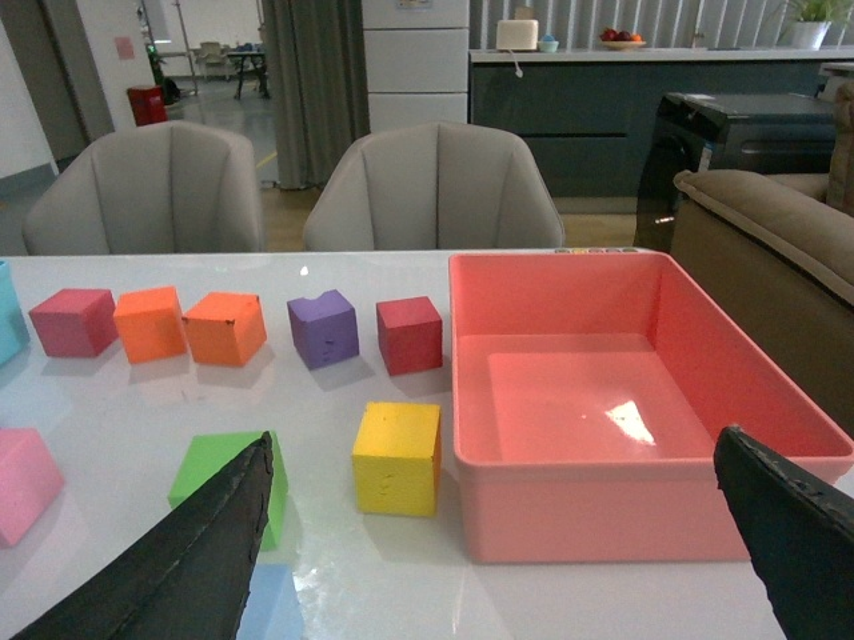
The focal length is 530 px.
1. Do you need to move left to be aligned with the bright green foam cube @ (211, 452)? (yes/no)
yes
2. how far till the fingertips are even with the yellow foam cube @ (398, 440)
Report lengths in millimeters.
about 220 mm
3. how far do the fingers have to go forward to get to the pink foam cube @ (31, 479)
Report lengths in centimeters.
about 21.1 cm
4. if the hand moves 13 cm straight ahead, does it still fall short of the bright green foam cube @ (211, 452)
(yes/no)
yes
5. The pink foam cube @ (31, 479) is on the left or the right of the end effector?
left
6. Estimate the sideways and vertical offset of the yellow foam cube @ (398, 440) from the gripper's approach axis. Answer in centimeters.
left 3.0 cm and down 19.8 cm
